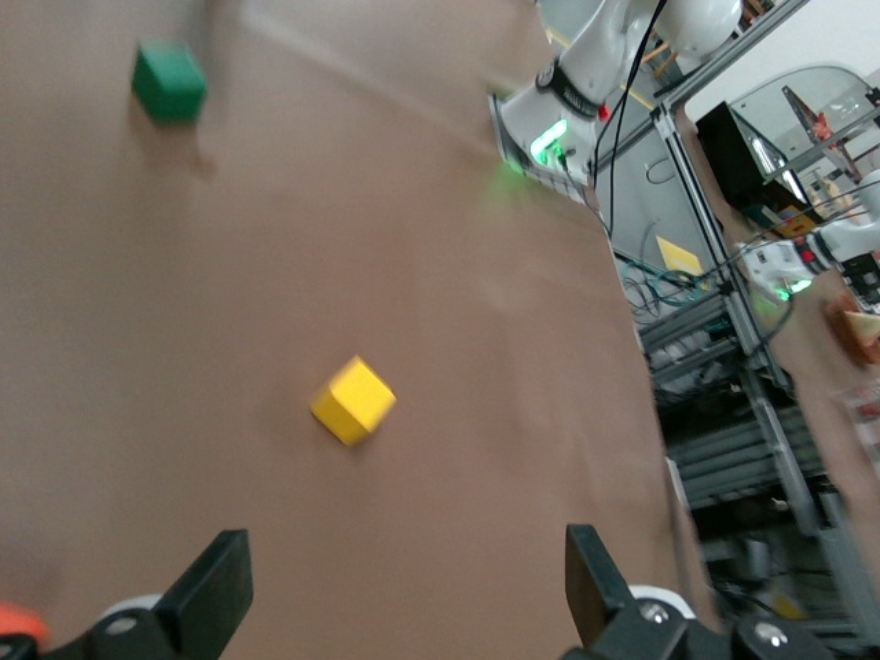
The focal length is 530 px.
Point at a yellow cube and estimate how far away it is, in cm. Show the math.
Pixel: (355, 399)
Opposite edges: (328, 429), (379, 378)
Size in the image = √((379 − 328)² + (429 − 378)²) = 72 px
Actual size ≈ 6.7 cm
Distance from the camera = focal length × actual size / size in the image = 530 × 6.7 / 72 = 49.3 cm
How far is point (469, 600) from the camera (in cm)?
51.3
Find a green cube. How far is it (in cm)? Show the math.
Pixel: (169, 85)
Opposite edges: (132, 83), (205, 83)
Size in the image = 205 − 132 = 73 px
Actual size ≈ 7.8 cm
Distance from the camera = focal length × actual size / size in the image = 530 × 7.8 / 73 = 56.6 cm
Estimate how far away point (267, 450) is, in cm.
47.2
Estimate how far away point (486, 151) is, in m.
0.934
